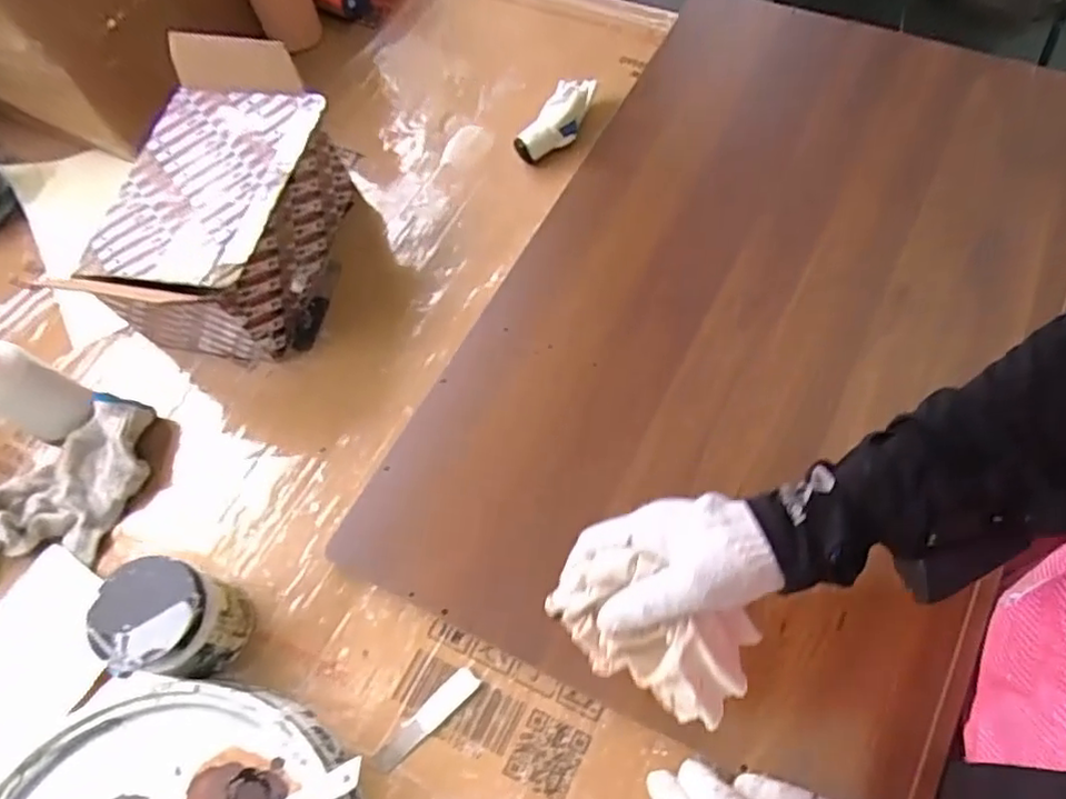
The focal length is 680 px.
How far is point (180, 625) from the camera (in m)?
0.49
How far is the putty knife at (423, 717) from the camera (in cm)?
52.5
